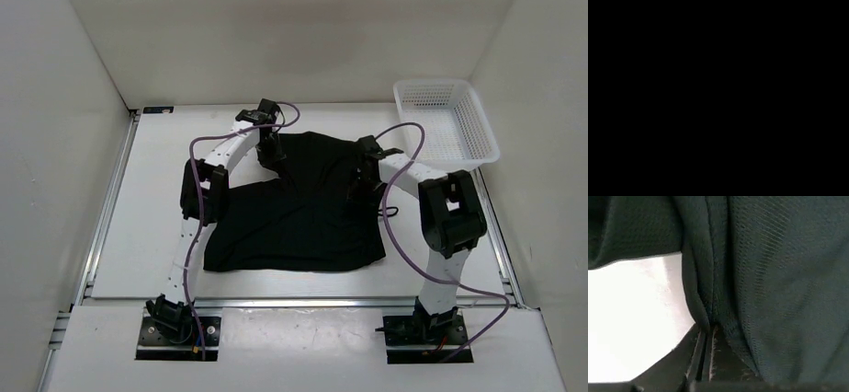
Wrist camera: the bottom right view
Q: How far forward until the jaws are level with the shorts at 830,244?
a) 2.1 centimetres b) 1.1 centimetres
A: a
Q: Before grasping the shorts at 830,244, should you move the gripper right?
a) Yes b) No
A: a
